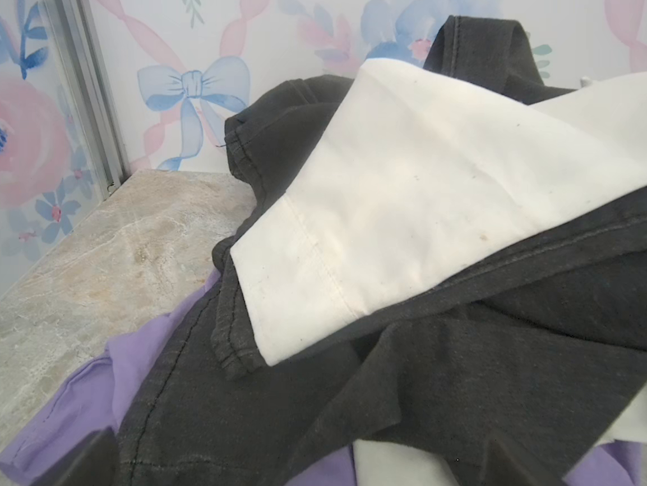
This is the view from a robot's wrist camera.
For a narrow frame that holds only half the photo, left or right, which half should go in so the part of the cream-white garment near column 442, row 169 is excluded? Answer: left
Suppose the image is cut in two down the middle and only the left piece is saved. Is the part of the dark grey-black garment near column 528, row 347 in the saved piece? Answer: no
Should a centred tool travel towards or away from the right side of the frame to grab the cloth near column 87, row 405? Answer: away from
